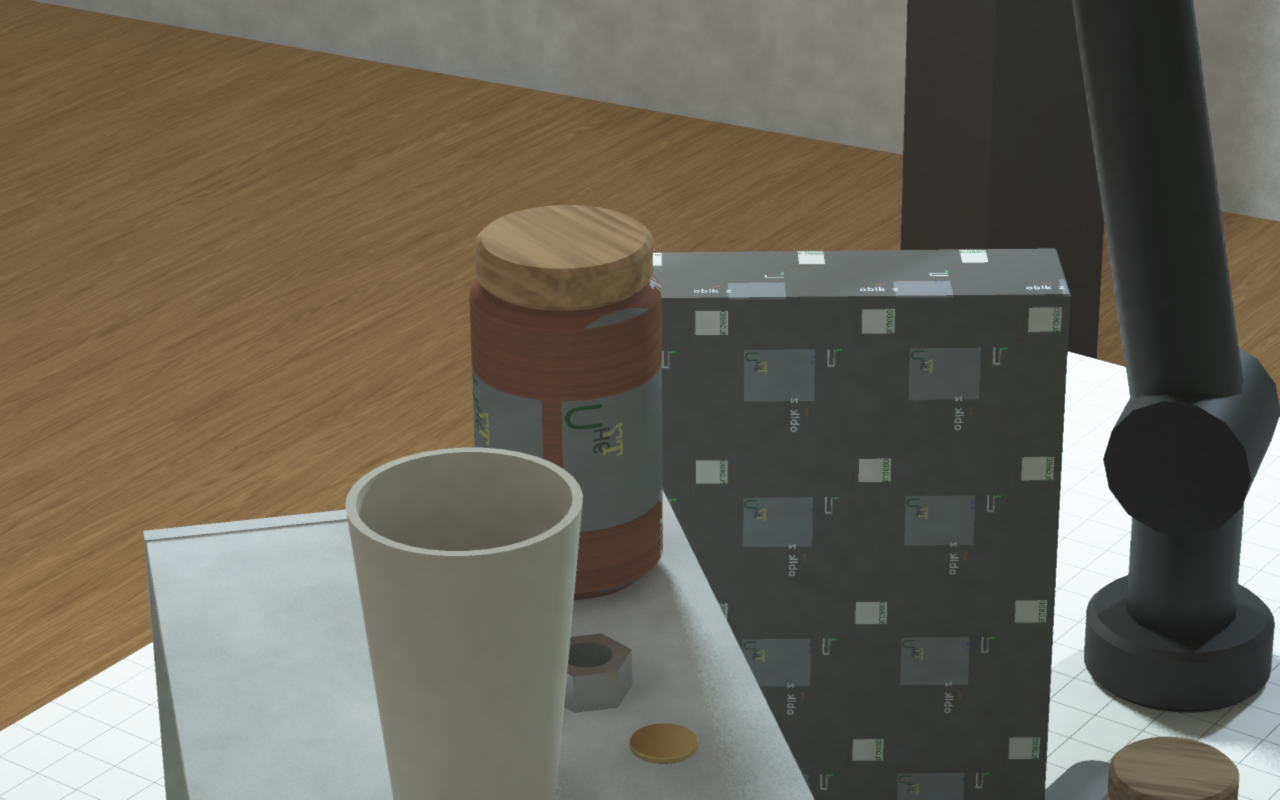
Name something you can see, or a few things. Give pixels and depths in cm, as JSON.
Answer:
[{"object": "jar", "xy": [576, 372], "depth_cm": 108.2}, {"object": "nut", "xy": [597, 673], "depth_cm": 105.3}]

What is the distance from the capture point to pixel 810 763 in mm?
1508

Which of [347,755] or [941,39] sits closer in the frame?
[347,755]

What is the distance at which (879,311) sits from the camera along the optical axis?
1.410 meters

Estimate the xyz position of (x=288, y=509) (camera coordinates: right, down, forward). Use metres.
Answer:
(-0.397, 0.124, 3.693)

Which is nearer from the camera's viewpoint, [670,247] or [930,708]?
[930,708]

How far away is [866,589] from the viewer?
4.819 ft

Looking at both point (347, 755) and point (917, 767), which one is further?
point (917, 767)

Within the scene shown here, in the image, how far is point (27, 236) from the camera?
4.430 m

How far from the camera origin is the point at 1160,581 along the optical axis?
1.649 m

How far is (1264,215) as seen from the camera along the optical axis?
444.4cm

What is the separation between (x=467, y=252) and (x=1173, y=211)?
9.323 feet

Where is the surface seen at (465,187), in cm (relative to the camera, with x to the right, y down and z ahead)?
(-24.4, -29.8, 457.7)

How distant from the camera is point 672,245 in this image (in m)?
4.380

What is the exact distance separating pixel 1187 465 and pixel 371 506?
721mm

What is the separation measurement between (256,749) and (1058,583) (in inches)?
32.36

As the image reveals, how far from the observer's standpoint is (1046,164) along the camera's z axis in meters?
3.660

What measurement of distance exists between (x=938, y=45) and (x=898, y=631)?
6.962 ft
